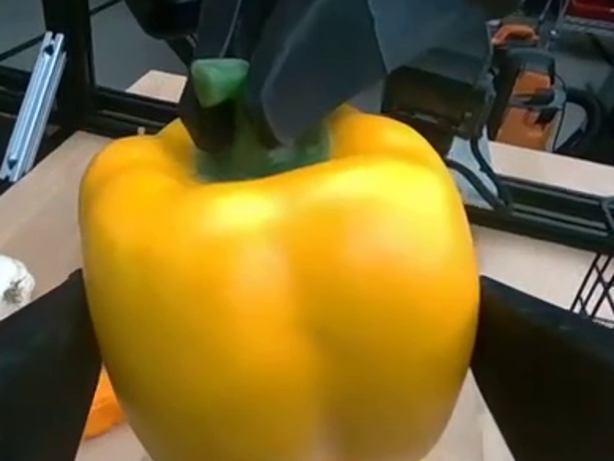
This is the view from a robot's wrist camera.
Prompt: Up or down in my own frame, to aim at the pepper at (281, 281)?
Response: Up.

